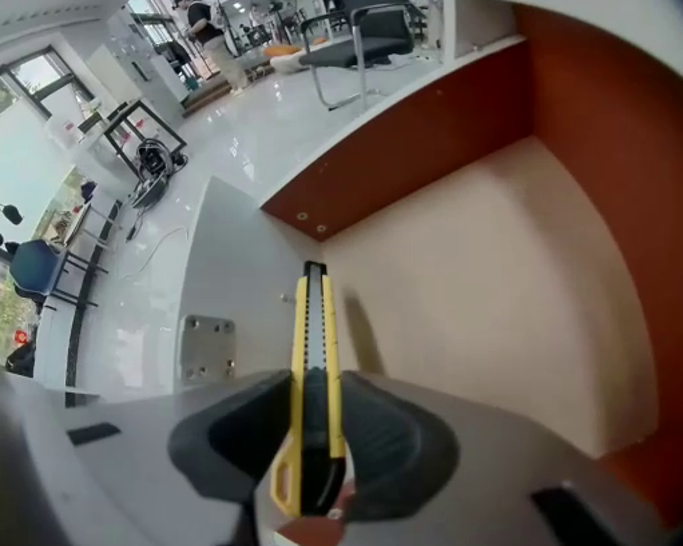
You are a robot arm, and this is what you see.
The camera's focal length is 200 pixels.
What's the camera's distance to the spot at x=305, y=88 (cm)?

158.2

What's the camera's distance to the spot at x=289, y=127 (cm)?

124.2

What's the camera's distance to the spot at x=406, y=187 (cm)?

18.3

